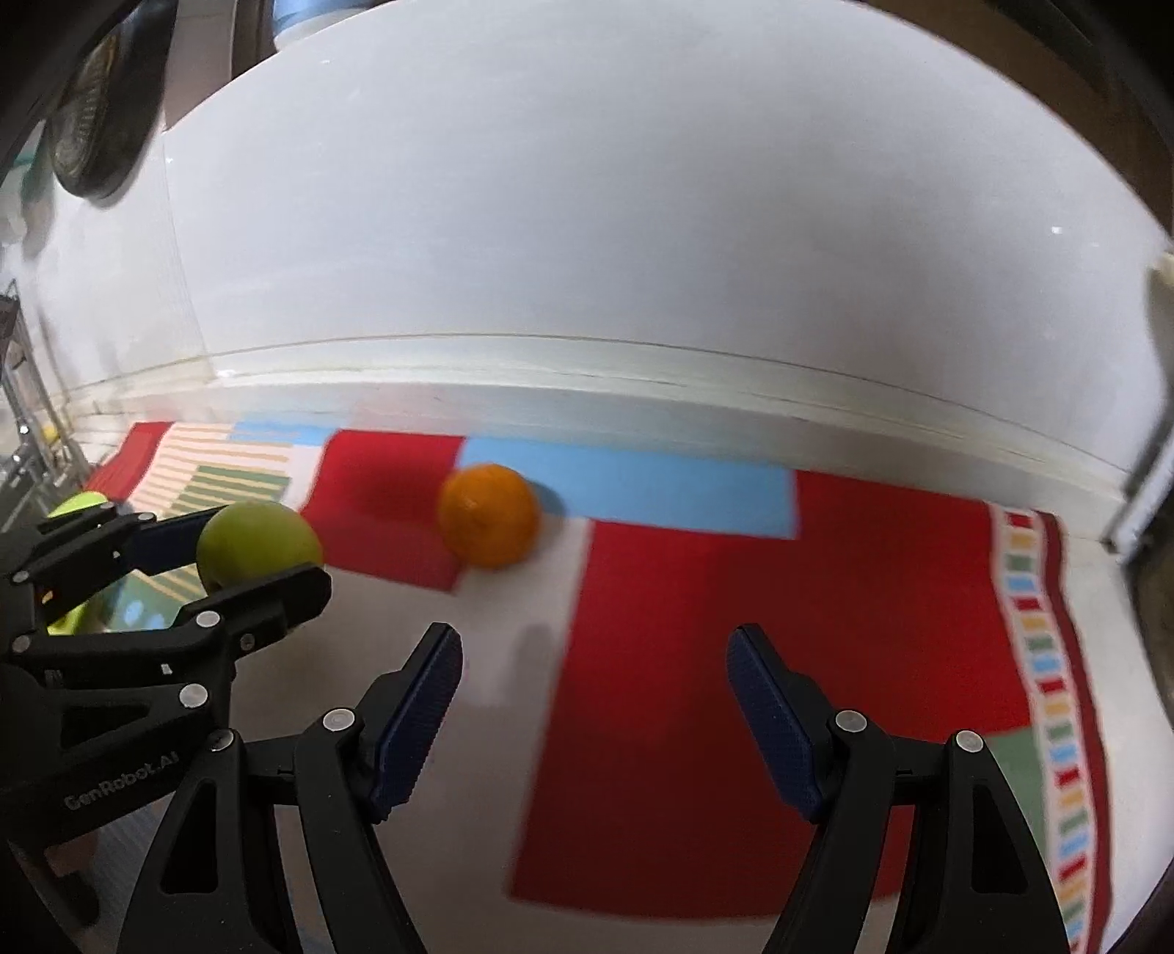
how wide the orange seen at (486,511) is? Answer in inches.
~1.6 inches
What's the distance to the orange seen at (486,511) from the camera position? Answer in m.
~0.161 meters
